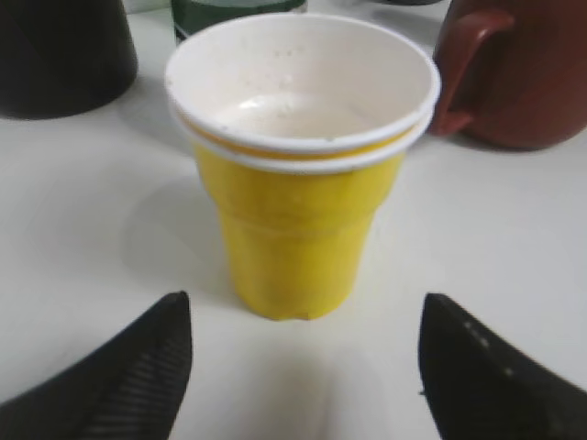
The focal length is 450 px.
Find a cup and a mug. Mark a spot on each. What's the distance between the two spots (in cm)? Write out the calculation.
Cup: at (300, 110), depth ~ 15.3 cm
Mug: at (510, 59), depth ~ 20.7 cm
Gap across the image ~ 10.2 cm
Depth gap = 20.7 - 15.3 = 5.4 cm
Distance = sqrt(gap across the image**2 + depth gap**2) = sqrt(10.2**2 + 5.4**2) = 11.5 cm
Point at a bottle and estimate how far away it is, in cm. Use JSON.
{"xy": [194, 16], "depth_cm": 17.7}
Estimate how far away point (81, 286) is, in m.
0.16
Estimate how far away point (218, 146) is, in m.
0.10
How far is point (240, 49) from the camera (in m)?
0.14
